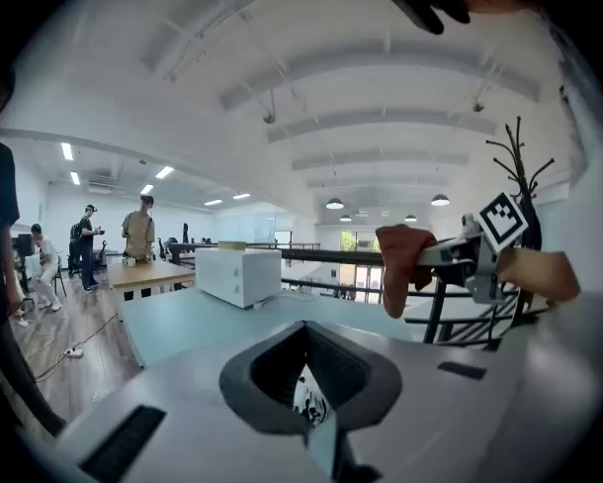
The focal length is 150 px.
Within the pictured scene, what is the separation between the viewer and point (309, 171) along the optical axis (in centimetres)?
484.4

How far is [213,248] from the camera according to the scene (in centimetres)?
73.8

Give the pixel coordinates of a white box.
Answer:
(235, 272)

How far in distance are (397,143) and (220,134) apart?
410.1 cm

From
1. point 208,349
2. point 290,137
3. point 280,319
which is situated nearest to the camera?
point 208,349

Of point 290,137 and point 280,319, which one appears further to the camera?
point 290,137

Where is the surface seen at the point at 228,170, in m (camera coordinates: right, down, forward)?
(-1.446, -1.418, 2.669)

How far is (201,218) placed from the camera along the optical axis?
526.4cm

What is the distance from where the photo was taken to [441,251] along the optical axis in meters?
0.178

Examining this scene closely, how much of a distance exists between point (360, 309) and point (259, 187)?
356.4cm

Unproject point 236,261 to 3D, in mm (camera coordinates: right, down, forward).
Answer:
(-281, 87, 615)

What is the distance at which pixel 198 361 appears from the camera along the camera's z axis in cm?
28.2

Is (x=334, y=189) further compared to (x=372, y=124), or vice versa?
(x=334, y=189)

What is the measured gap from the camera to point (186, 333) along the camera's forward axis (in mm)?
389

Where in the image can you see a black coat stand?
(522, 179)

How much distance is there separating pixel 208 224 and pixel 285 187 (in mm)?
3524

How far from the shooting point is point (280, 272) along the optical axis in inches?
33.52

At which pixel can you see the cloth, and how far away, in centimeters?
(404,268), 22.6 centimeters

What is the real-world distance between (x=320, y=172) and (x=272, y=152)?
5.989 ft

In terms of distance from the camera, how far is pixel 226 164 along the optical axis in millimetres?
2599
